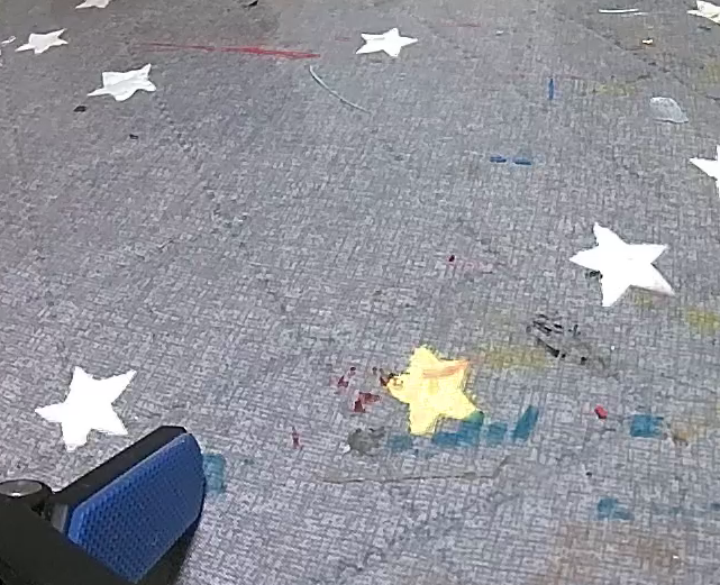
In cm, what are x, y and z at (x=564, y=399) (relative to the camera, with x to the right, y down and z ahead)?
(4.1, 2.2, 16.5)

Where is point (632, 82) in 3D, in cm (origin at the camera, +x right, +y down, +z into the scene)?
(9.0, -7.0, 26.0)

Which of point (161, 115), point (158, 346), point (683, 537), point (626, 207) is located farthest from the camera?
point (161, 115)

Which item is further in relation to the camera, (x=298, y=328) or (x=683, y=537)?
(x=298, y=328)

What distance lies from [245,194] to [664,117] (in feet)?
0.425

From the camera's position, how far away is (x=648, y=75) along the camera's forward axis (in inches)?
10.35

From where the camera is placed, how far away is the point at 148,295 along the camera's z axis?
0.202 metres

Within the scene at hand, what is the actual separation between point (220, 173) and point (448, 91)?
8.0 centimetres

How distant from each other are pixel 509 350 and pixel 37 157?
17.0cm

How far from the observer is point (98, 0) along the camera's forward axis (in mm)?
365

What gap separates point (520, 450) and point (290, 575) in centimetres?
5.0

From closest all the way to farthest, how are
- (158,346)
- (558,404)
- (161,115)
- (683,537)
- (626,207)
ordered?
(683,537), (558,404), (158,346), (626,207), (161,115)

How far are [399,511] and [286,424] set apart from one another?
1.24 inches

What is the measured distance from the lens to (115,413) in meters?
0.174

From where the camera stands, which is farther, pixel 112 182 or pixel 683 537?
pixel 112 182

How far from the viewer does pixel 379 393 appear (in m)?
0.172

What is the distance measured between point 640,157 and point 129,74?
187mm

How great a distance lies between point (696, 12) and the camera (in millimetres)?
301

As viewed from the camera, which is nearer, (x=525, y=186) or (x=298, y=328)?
(x=298, y=328)

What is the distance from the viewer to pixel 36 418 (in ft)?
0.573

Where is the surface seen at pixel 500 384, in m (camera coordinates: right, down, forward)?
(0.029, 0.019, 0.170)

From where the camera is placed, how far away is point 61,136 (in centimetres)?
26.8

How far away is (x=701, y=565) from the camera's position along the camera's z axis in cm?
13.2
